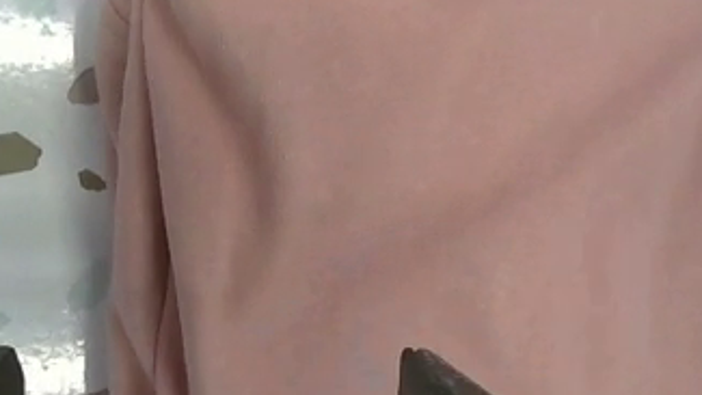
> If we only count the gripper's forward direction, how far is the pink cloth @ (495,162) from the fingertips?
Roughly 3.5 inches ahead of the tips.
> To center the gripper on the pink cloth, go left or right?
From what I can see, right.
